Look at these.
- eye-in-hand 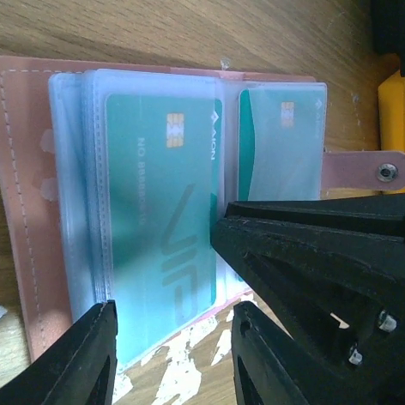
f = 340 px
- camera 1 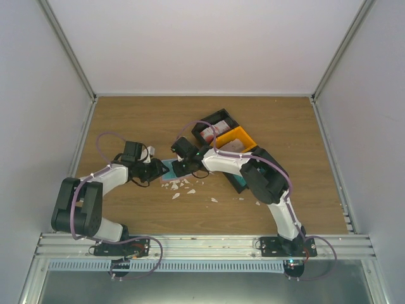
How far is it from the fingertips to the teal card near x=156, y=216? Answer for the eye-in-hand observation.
35 mm
